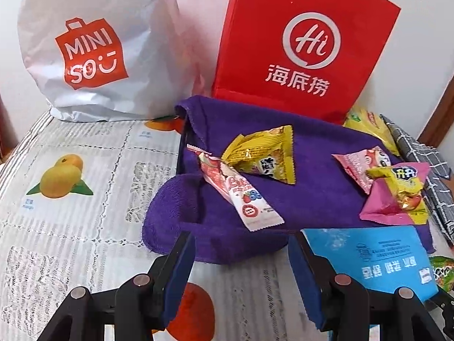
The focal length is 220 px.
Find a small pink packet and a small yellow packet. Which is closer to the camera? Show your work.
Small pink packet: pixel (252, 208), depth ≈ 18.5 cm
Small yellow packet: pixel (264, 152), depth ≈ 22.7 cm
Comparison: 18.5 < 22.7
Closer: small pink packet
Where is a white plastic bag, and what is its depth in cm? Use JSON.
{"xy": [104, 52], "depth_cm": 19.1}
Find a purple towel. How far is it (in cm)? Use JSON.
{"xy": [325, 198], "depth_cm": 26.3}
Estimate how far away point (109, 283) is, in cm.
14.0
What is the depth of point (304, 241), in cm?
10.2
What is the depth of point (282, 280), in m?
0.18
